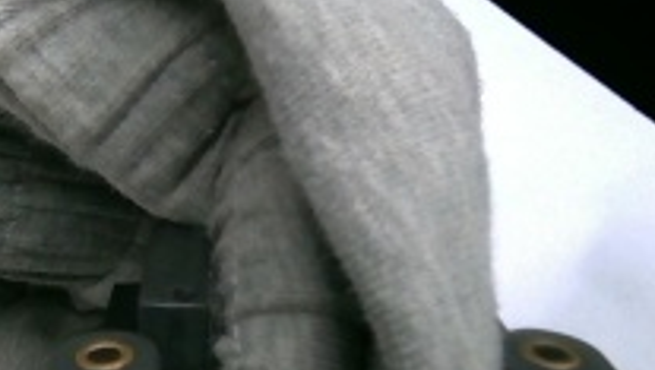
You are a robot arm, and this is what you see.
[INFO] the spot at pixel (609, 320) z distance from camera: 12 inches
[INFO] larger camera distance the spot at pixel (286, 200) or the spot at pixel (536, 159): the spot at pixel (536, 159)
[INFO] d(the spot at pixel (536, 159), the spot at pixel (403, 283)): 12 inches
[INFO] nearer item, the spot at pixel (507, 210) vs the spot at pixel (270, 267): the spot at pixel (270, 267)
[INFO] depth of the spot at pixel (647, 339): 12 inches
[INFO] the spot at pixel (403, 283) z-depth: 3 inches
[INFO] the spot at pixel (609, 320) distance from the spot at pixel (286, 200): 10 inches
